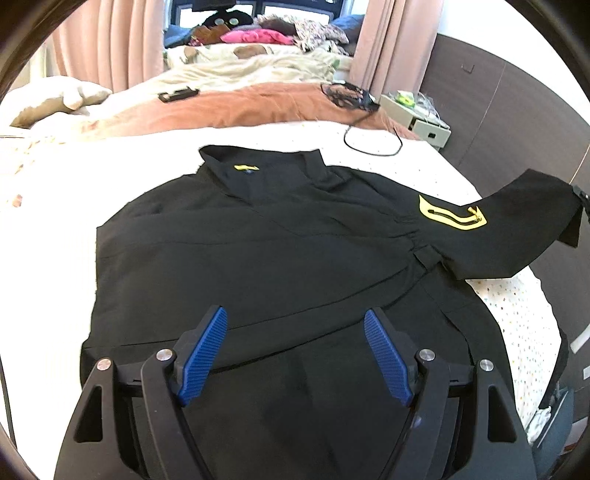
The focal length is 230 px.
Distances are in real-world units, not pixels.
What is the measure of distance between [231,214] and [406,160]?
1.636 feet

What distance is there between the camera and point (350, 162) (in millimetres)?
485

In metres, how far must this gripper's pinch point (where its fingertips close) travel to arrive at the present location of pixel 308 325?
0.12

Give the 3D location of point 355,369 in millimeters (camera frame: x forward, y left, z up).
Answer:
(212, -67, -129)

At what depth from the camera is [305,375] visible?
0.672 ft

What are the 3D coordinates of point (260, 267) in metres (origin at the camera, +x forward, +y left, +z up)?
(0.278, 0.041, -0.023)

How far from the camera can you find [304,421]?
0.17 meters

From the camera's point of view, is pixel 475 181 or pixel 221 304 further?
pixel 475 181

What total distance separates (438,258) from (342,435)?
30.0 centimetres

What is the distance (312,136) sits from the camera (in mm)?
522

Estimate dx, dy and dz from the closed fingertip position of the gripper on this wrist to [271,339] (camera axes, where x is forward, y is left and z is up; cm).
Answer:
(9.4, 2.3, -6.2)

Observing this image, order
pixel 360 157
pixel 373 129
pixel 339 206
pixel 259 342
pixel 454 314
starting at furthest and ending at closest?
pixel 373 129 → pixel 360 157 → pixel 339 206 → pixel 454 314 → pixel 259 342

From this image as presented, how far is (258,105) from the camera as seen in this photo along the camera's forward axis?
483 mm

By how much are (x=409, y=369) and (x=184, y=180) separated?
0.41 metres

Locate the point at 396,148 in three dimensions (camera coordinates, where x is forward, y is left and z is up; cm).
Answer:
(56.8, -30.2, 29.1)

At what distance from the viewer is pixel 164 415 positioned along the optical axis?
4.3 centimetres

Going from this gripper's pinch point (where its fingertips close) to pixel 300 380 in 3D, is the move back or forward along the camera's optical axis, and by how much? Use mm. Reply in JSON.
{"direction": "forward", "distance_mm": 70}

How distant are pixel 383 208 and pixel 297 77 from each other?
25.39 inches

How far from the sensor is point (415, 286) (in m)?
0.29

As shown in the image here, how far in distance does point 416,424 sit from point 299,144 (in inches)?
21.23

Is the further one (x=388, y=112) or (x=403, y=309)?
(x=388, y=112)

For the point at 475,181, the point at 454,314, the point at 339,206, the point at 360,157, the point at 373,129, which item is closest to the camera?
the point at 454,314

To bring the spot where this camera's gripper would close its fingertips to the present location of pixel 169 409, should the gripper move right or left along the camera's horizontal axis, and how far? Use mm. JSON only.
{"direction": "left", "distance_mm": 36}

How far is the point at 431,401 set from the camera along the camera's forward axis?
1.87 inches

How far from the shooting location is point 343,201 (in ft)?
1.22

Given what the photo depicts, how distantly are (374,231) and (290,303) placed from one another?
0.587 ft
